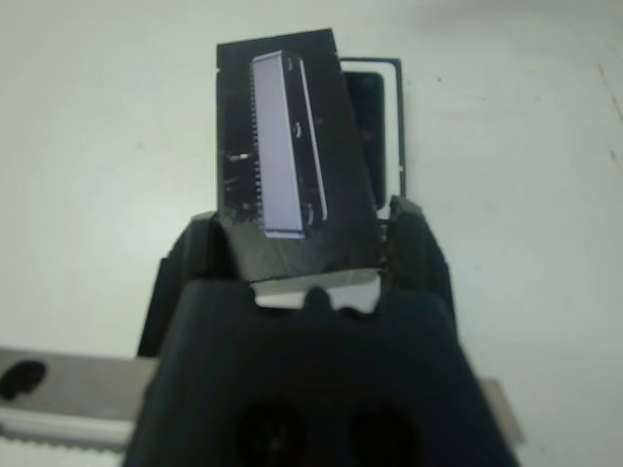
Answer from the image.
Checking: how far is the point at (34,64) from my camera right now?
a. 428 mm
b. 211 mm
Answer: b.
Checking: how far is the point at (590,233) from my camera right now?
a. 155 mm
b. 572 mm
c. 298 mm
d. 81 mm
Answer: a.
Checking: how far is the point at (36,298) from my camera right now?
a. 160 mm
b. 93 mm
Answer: a.
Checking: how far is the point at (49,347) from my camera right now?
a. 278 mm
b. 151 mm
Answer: b.
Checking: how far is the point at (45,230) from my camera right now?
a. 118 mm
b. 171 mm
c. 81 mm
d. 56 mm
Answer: b.
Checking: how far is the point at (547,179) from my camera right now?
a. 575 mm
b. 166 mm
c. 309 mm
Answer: b.
